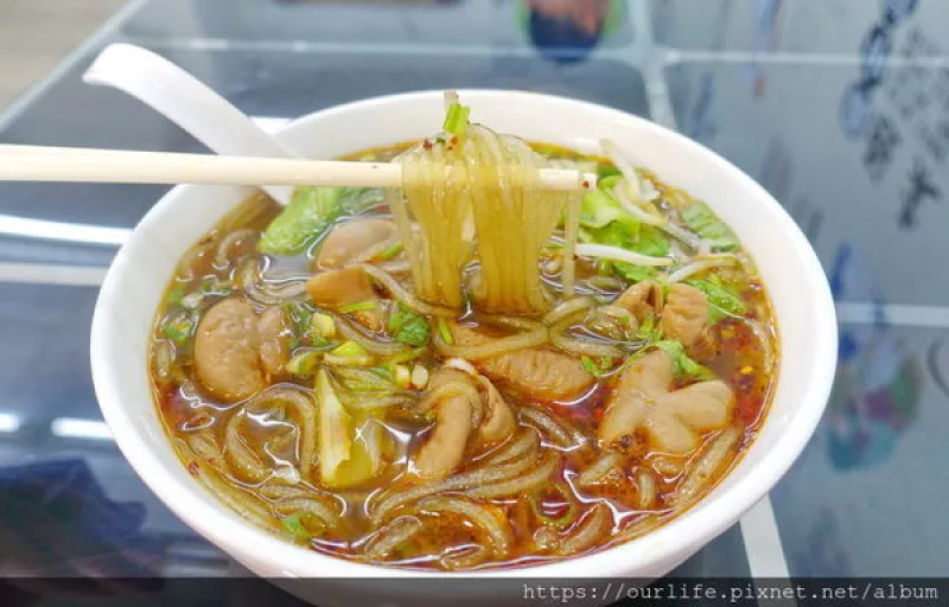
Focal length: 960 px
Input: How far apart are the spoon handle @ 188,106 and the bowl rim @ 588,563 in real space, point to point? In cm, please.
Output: 18.5 cm.
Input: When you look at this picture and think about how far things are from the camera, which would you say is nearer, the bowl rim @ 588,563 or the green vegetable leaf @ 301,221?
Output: The bowl rim.
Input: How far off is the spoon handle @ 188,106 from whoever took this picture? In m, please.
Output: 0.294 m.
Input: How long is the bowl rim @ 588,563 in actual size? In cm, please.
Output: 16.0 cm.
